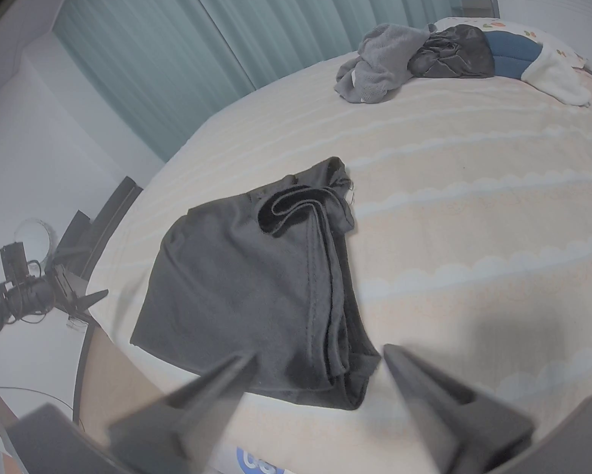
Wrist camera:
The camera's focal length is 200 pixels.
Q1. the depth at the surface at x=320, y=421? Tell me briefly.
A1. The depth of the surface at x=320, y=421 is 9.0cm.

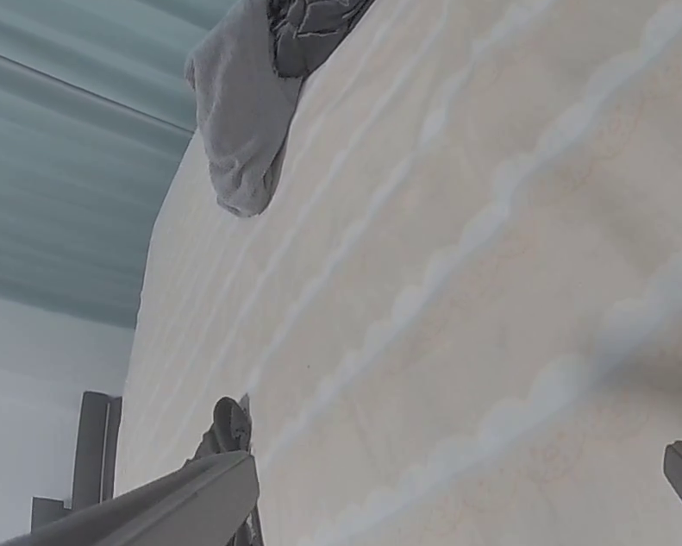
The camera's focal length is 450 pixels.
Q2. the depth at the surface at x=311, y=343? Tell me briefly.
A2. The depth of the surface at x=311, y=343 is 29.6cm.

